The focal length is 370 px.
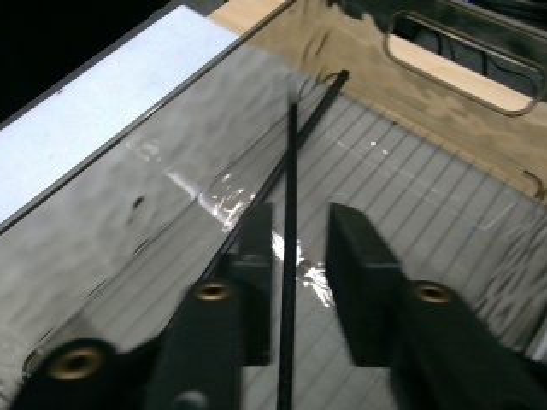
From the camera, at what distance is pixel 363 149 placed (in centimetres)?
22.7

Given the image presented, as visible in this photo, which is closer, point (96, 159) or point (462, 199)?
point (96, 159)

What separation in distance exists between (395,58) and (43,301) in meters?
0.23

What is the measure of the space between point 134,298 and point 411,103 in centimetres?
19.7

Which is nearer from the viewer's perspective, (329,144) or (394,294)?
(394,294)

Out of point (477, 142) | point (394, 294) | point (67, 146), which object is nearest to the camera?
point (394, 294)

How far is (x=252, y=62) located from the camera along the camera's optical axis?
0.19 m

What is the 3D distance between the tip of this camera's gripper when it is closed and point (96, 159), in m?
0.09

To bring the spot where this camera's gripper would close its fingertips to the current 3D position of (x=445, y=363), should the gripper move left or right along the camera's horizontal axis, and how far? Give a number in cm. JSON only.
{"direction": "right", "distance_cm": 1.9}

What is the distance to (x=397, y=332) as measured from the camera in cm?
6.9

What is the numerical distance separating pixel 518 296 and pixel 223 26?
275 millimetres

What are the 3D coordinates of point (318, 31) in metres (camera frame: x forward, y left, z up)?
(0.225, -0.027, 0.105)

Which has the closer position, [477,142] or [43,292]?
[43,292]

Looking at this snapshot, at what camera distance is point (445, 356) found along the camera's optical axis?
0.05 m

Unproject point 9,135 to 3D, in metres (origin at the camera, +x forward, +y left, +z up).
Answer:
(0.250, 0.182, 0.048)

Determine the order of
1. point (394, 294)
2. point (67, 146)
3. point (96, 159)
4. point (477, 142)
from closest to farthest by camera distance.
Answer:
point (394, 294)
point (96, 159)
point (477, 142)
point (67, 146)

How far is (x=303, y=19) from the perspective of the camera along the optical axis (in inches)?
8.03

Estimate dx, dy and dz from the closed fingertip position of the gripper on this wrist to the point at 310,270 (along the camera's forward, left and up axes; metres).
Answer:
(0.079, -0.013, -0.027)

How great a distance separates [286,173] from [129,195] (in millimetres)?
89

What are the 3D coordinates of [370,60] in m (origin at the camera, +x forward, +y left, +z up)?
(0.233, -0.060, 0.090)

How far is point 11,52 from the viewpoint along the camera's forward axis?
0.27 meters

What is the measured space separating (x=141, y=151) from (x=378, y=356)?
12.9 cm

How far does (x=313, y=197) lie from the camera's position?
212 millimetres

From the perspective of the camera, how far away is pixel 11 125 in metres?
0.26

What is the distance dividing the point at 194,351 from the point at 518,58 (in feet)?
0.65

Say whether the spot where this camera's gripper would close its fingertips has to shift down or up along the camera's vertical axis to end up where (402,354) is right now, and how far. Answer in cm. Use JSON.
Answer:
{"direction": "down", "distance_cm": 2.0}

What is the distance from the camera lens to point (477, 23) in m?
0.18
